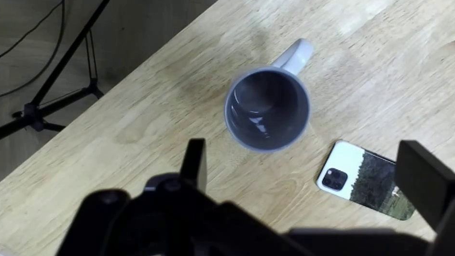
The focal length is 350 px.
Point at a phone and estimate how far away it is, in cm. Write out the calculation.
Position in the image: (363, 180)
Endpoints: (361, 204), (380, 155)
Size in pixels = √((380 - 361)² + (204 - 155)²) = 53 px
Actual size ≈ 7.5 cm
Distance = focal length × actual size / size in pixels = 350 × 7.5 / 53 = 49.5 cm
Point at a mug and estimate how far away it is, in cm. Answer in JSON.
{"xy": [267, 109], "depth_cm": 46.5}
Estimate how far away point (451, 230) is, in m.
0.09
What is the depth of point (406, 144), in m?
0.15
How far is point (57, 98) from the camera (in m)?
1.15
